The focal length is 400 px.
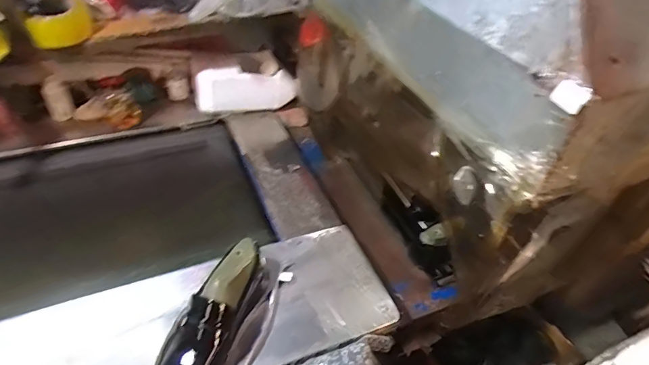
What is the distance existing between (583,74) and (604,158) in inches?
5.58

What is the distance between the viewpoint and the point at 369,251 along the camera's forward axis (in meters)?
0.791

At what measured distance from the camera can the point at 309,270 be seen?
27.91 inches

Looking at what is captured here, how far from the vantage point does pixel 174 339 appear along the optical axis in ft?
1.851

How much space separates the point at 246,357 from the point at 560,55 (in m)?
0.576

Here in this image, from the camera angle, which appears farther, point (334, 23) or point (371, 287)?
point (334, 23)

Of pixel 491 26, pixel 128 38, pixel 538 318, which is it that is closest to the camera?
pixel 491 26

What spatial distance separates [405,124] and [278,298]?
496 mm

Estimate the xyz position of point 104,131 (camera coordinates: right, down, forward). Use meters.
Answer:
(-0.578, -0.134, 1.042)

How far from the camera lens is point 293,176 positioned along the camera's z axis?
923mm

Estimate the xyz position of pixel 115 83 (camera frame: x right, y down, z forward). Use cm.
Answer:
(-49.5, -23.5, 93.9)

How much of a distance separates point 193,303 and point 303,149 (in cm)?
65.5

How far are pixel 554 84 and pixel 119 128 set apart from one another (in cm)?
97.8

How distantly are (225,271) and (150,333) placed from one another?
16.6 cm

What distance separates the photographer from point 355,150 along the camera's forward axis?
1093 mm

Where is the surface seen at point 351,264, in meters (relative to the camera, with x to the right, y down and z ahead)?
(0.051, 0.152, 0.736)

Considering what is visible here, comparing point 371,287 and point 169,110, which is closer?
point 371,287

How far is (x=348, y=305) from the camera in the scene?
0.672 metres

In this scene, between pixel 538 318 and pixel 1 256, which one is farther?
pixel 538 318

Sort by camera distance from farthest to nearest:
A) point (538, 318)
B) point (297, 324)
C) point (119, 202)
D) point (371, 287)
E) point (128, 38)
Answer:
point (538, 318)
point (119, 202)
point (128, 38)
point (371, 287)
point (297, 324)

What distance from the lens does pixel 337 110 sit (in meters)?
1.049

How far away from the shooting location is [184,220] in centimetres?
97.7

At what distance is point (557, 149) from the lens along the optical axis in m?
0.460
